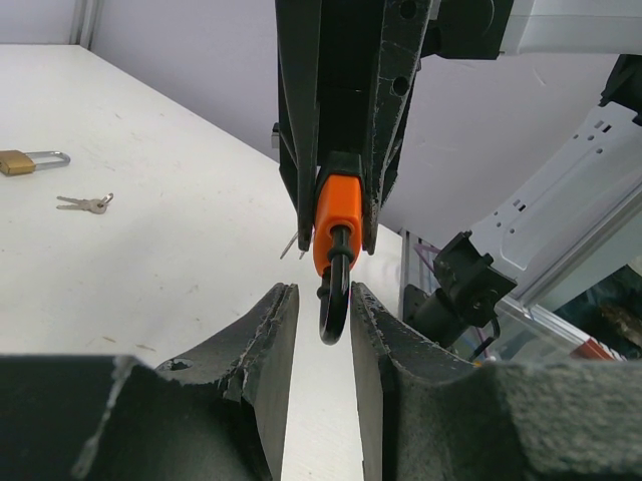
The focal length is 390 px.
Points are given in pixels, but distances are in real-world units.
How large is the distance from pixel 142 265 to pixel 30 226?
0.101 meters

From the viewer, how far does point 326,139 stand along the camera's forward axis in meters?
0.220

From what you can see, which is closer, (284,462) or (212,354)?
(212,354)

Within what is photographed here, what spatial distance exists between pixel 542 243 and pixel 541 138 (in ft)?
1.097

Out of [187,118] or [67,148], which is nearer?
[67,148]

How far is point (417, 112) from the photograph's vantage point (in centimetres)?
69.5

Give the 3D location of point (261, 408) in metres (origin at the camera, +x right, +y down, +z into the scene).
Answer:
(-0.011, 0.031, 0.073)

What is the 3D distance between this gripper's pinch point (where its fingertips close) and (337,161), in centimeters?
6.3

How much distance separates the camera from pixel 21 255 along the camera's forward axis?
0.328 m

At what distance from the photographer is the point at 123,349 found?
0.309 m

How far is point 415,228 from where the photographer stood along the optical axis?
0.797 meters

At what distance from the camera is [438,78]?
66.4cm

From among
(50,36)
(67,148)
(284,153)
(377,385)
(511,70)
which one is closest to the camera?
(377,385)

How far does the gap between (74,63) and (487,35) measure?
2.188 ft

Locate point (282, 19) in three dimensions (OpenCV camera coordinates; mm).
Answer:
(-18, -104, 180)

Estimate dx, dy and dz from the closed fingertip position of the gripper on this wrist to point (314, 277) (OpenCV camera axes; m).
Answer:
(-0.009, 0.024, 0.361)

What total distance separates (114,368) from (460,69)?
2.398 ft

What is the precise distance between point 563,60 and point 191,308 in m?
0.663

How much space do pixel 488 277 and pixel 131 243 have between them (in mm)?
383

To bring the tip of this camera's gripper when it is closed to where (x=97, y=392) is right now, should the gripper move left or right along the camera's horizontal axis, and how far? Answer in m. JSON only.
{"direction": "left", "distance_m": 0.019}

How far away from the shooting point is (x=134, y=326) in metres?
0.330

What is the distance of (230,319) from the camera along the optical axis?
387 millimetres

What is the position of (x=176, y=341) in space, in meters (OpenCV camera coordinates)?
(-0.126, 0.084, 0.338)

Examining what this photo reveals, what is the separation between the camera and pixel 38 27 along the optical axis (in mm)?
658

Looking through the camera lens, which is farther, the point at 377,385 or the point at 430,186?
the point at 430,186

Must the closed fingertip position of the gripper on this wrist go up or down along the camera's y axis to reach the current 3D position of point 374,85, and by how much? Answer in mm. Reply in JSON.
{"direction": "up", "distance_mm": 94}

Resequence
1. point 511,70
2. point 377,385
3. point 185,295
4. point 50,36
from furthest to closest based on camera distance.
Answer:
point 50,36, point 511,70, point 185,295, point 377,385
